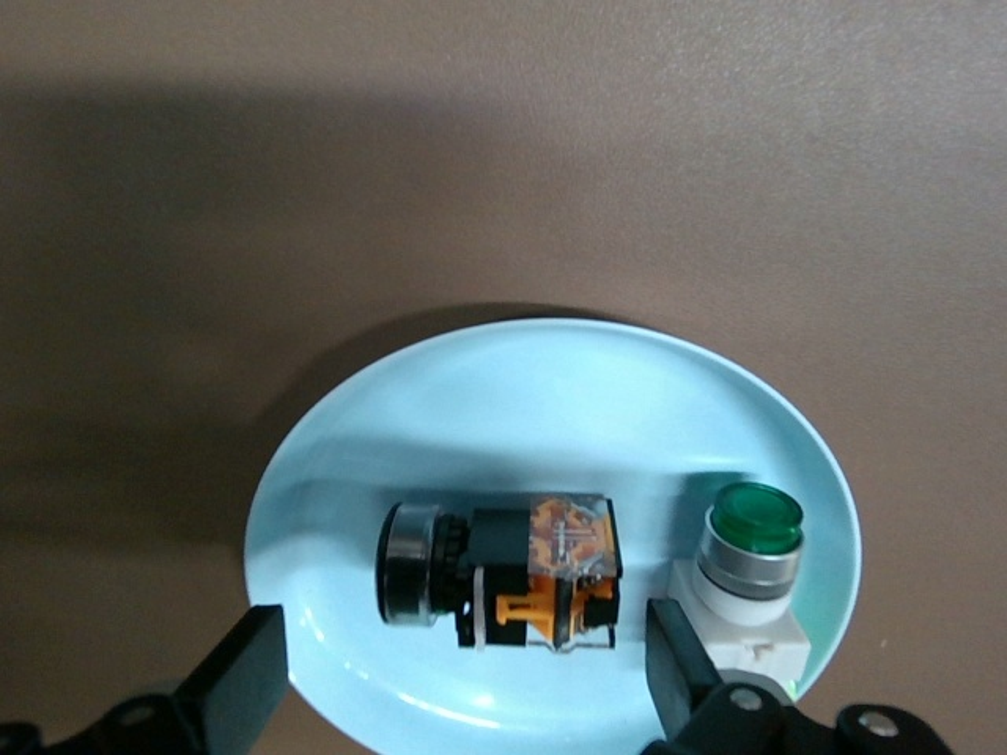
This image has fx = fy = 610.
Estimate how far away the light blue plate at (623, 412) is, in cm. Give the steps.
Actual span ≈ 17.7 cm
Edges: (247, 537), (858, 537)
Span in pixels = 858 - 247 = 611 px
Depth = focal length × actual span / span in pixels = 610 × 17.7 / 611 = 17.7 cm
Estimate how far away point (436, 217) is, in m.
0.158
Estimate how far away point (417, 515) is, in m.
0.178
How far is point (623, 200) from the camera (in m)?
0.155
